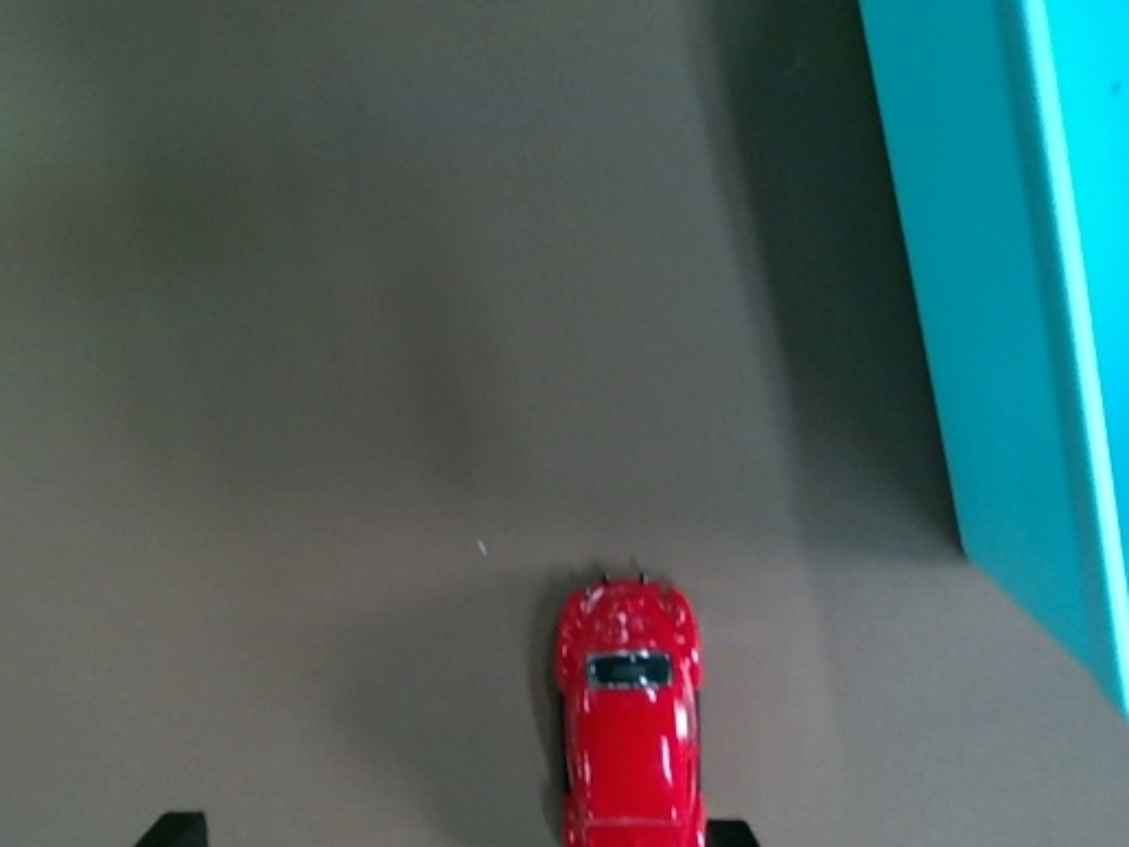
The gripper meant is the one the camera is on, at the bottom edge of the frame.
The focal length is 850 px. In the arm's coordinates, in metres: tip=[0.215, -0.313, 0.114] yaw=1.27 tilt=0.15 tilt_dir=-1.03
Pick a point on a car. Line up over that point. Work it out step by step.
Car: pixel (629, 673)
Where the gripper would land: (519, 625)
Gap right in the image ≈ 0.035 m
Gap up in the image ≈ -0.004 m
Image right, in the arm's axes = (cos(yaw), sin(yaw)) = (cos(1.27), sin(1.27)) = (0.296, 0.955)
Image up, in the arm's axes = (-sin(yaw), cos(yaw)) = (-0.955, 0.296)
Move = gap right × image right + gap up × image up = 0.035 × (0.296, 0.955) + (-0.004) × (-0.955, 0.296) = (0.014, 0.032) m
Target = tip + move = (0.215, -0.313) + (0.014, 0.032) = (0.229, -0.281) m
Distance to move = √(0.014² + 0.032²) = 0.035 m
Lined up before moving (within 0.02 m)? 0.035 ≥ 0.02, so no
